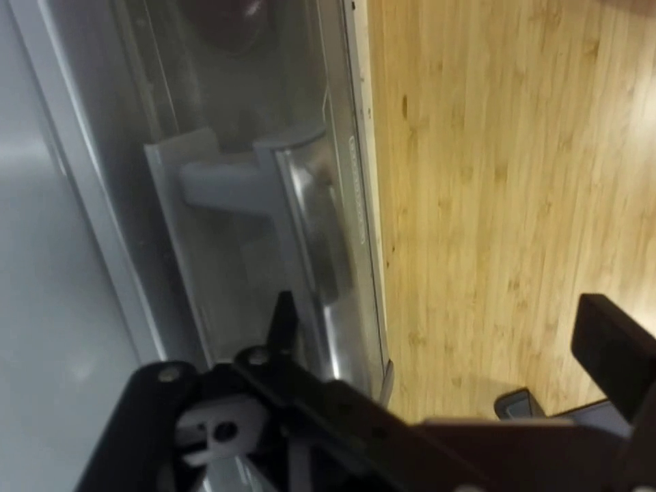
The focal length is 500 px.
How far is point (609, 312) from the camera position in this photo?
0.453 ft

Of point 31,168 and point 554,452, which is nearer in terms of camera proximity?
point 554,452

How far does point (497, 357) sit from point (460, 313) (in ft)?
0.174

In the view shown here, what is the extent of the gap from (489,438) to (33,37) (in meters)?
0.149

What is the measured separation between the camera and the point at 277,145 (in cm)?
12.4

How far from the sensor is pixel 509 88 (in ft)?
1.122

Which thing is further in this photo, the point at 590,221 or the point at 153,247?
the point at 590,221

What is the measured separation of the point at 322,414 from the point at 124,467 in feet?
0.109

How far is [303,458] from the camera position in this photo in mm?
97

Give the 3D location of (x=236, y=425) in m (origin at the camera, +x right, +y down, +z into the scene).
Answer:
(-0.021, 0.041, 0.115)

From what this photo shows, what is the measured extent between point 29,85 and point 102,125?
0.022m

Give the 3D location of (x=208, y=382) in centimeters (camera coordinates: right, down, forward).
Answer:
(-2.7, 3.1, 11.4)

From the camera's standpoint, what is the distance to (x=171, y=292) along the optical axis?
0.178m

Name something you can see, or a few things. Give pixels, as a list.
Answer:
- door (234, 89)

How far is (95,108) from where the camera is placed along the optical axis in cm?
14.7

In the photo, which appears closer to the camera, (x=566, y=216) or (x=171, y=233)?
(x=171, y=233)

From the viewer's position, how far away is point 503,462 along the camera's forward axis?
0.084 metres

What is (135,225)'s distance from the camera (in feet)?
0.536
